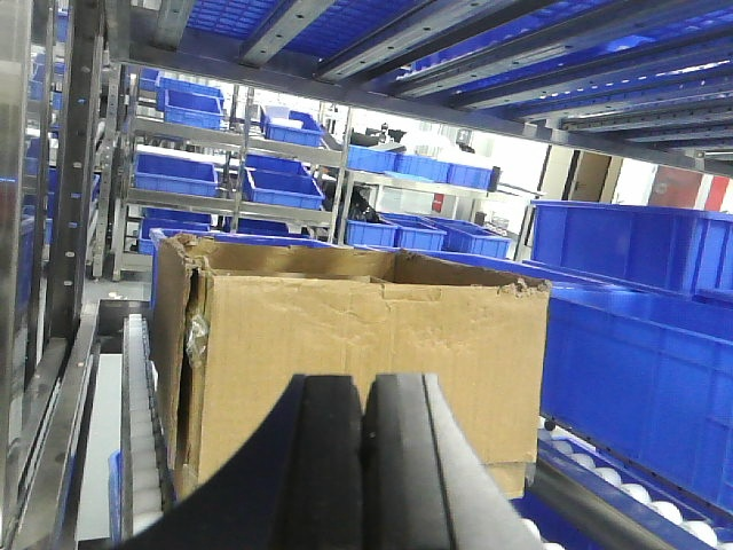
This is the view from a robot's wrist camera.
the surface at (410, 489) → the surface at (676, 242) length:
112.1 cm
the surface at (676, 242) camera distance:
103.6 cm
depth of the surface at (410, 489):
7.6 cm
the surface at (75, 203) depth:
86.6 cm
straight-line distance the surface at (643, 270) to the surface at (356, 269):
64.1 cm
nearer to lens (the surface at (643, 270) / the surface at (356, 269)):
The surface at (356, 269)
